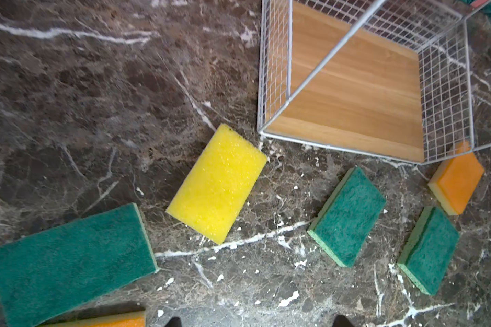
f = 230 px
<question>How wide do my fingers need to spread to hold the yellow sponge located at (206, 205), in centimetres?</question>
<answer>6.8 centimetres.</answer>
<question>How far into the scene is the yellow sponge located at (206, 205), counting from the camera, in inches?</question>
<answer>9.9 inches.</answer>
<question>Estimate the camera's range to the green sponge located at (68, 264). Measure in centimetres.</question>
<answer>20.7 centimetres.</answer>
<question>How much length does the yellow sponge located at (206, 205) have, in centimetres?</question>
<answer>11.3 centimetres.</answer>
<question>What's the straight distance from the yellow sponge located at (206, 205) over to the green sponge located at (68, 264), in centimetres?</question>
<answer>13.1 centimetres.</answer>
